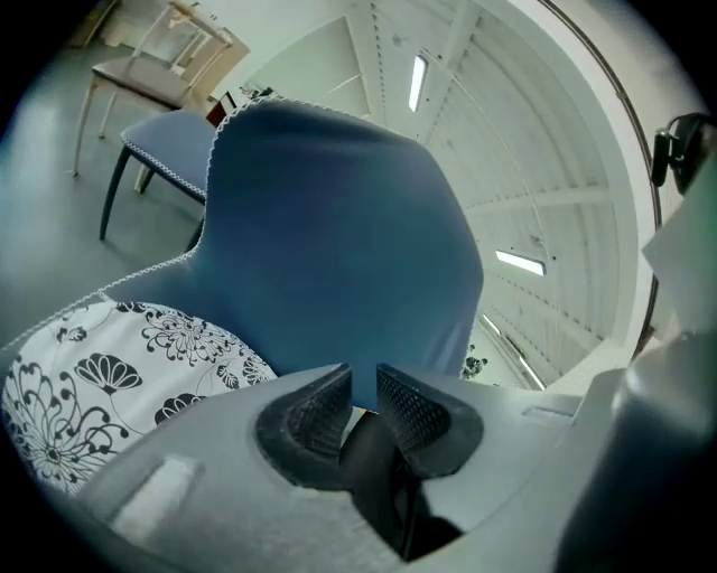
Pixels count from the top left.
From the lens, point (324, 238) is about 187 mm away.
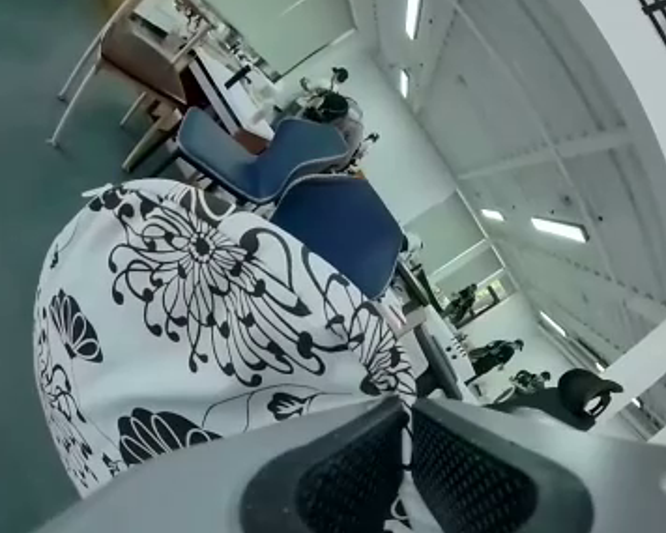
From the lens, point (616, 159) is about 1456 mm away.
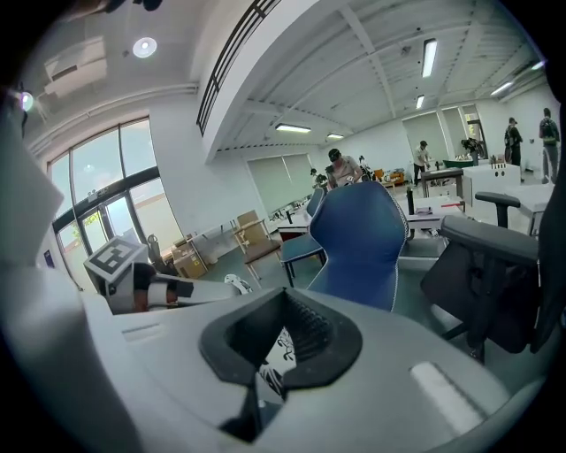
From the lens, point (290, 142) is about 4530 mm away.
